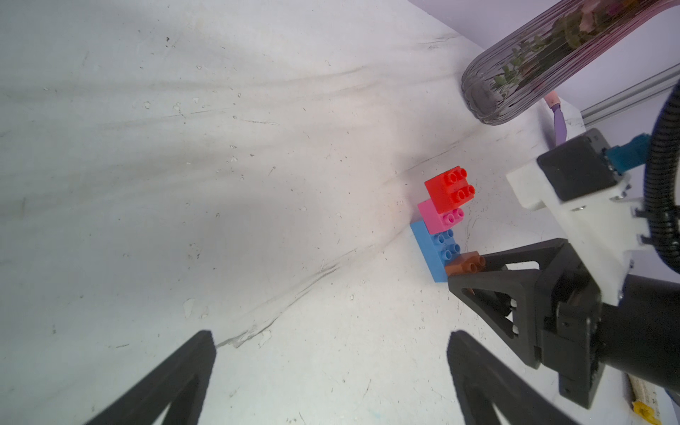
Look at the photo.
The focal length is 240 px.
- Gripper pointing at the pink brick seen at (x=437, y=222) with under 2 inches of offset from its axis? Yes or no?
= no
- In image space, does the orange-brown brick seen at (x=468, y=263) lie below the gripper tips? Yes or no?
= no
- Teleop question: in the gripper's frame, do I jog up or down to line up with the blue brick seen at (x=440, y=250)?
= down
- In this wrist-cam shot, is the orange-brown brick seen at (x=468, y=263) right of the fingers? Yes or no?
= yes
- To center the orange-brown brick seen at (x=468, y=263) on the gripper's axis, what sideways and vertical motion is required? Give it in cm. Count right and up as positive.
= [12.9, -5.8]
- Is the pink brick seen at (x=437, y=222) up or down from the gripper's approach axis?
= down
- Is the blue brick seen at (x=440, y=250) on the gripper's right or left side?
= right
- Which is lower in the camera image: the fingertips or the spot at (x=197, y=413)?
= the spot at (x=197, y=413)
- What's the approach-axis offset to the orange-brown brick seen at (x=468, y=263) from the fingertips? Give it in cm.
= 11.9
